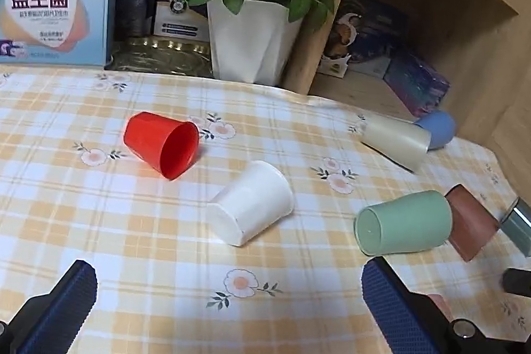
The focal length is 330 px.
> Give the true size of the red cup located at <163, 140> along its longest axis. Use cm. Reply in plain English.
Measured along its longest side, the red cup located at <163, 140> is about 8.3cm.
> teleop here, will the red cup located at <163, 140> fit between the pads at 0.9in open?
No.
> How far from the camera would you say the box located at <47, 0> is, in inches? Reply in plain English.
The camera is separated from the box located at <47, 0> by 18.4in.
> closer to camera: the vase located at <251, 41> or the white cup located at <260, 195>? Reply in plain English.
Of the vase located at <251, 41> and the white cup located at <260, 195>, the one in front from the camera's view is the white cup.
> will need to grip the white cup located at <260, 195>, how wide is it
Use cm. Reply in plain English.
A grasp on the white cup located at <260, 195> requires a jaw opening of about 5.3cm.
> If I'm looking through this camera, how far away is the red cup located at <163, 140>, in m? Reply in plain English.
From where the picture was taken, the red cup located at <163, 140> is about 0.319m away.
